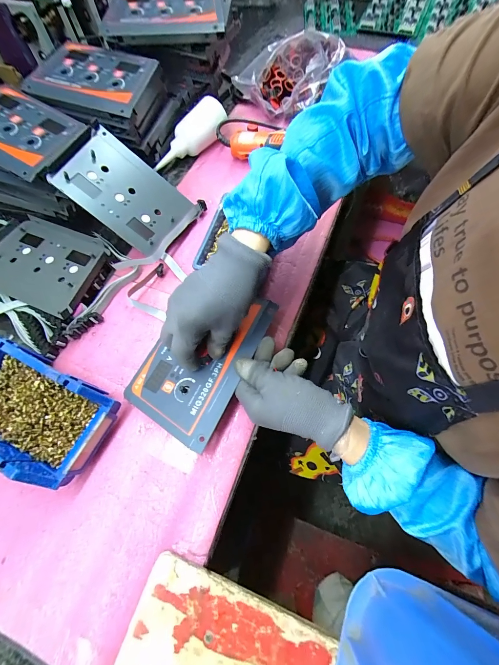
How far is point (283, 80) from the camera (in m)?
0.507
